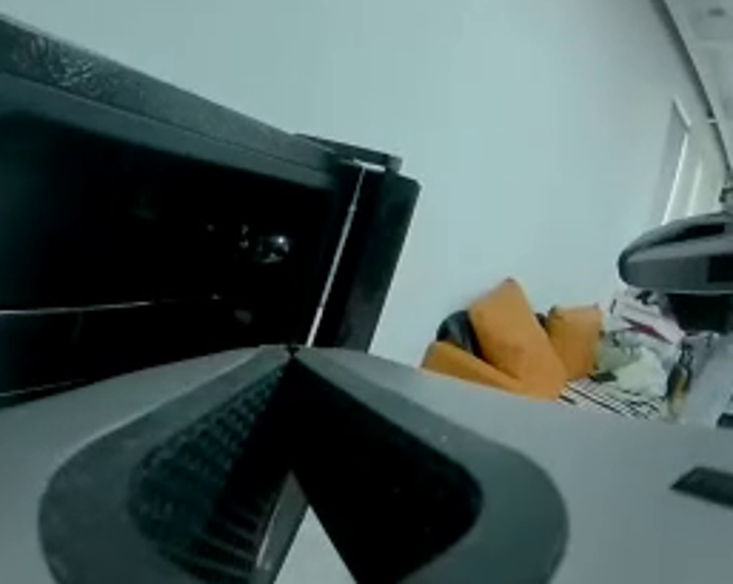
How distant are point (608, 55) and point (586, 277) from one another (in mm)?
1257

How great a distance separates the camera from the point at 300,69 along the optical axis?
935 mm

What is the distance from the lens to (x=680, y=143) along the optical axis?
304.1 cm

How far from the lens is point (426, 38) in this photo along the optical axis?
3.723 ft

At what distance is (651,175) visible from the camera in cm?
279.6

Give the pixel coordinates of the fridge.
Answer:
[78, 254]

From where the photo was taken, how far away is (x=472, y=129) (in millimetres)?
1419

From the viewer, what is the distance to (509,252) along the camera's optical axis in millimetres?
1871

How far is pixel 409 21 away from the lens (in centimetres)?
107.3

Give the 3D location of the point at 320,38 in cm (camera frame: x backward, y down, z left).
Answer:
(-92.8, -61.7, 9.8)

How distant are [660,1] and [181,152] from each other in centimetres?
328.5

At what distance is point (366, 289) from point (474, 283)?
1.432 metres

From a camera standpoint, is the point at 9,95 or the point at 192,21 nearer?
the point at 9,95

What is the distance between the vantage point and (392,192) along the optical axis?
16.01 inches

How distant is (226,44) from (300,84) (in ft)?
0.723

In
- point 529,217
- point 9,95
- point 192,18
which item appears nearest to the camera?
point 9,95

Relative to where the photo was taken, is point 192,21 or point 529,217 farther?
point 529,217

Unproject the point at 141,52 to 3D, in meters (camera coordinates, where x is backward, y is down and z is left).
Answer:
(-0.690, -0.460, 0.454)
